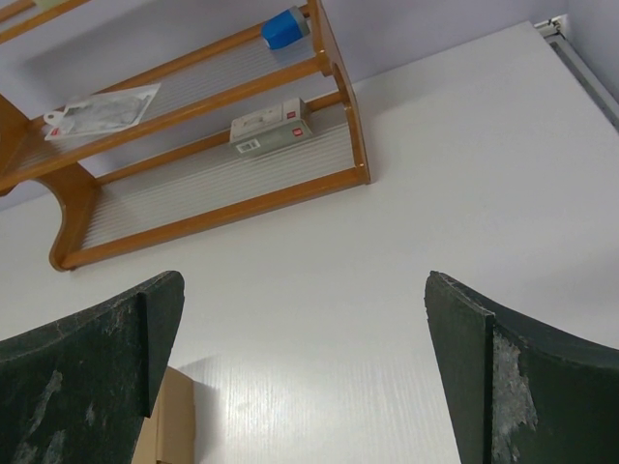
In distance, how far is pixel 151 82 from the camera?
57.0 centimetres

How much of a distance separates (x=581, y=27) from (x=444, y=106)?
206mm

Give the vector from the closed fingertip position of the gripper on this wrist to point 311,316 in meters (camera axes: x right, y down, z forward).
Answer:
(0.005, 0.072, 0.300)

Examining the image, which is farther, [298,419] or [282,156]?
[282,156]

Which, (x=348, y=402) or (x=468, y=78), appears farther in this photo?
(x=468, y=78)

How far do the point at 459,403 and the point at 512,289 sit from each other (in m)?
0.311

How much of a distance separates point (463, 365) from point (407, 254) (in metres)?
0.346

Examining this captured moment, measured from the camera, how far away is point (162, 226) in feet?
1.956

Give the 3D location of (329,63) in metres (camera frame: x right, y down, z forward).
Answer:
(0.021, -0.175, 0.433)

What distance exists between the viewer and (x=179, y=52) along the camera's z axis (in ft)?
1.957

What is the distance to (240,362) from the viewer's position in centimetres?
45.1

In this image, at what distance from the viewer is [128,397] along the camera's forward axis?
109 mm

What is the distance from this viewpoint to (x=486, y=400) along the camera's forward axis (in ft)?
0.309

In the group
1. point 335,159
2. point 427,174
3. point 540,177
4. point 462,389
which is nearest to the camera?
point 462,389

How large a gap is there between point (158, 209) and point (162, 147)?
0.420 feet

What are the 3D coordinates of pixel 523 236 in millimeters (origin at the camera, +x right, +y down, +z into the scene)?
(214, 4, 411)

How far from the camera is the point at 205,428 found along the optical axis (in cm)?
42.3

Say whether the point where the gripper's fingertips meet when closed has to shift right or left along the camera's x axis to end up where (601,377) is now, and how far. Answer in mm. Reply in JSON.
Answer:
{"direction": "right", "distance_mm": 42}

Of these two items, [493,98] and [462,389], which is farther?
[493,98]

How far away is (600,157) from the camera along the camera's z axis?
429mm

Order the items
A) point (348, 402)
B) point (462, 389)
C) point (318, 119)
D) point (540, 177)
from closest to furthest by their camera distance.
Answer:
point (462, 389) → point (348, 402) → point (540, 177) → point (318, 119)

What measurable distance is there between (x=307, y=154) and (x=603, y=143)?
0.354 m

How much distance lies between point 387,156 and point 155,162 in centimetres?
39.8

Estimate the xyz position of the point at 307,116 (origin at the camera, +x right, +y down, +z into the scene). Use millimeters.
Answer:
(-3, -166, 601)

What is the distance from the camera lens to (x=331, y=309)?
0.446m

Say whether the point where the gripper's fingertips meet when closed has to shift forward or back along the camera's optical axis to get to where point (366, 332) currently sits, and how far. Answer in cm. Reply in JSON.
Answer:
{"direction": "forward", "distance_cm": 26.7}

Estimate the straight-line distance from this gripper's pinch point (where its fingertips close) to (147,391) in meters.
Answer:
0.059
